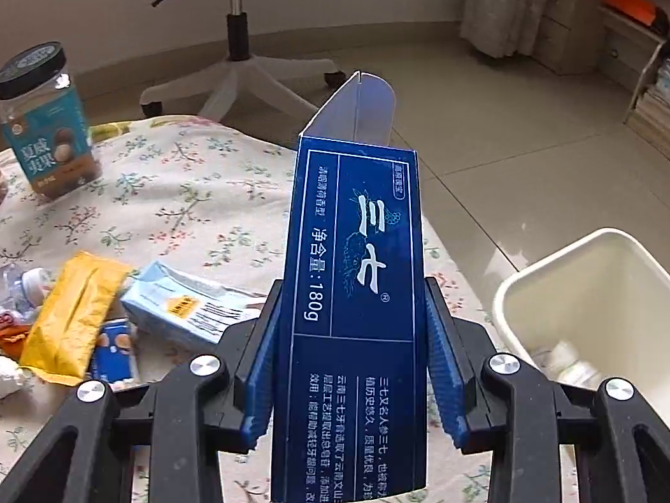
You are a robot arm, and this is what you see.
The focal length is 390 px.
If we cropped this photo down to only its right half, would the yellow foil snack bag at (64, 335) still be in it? no
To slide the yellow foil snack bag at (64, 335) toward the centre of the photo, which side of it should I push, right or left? left
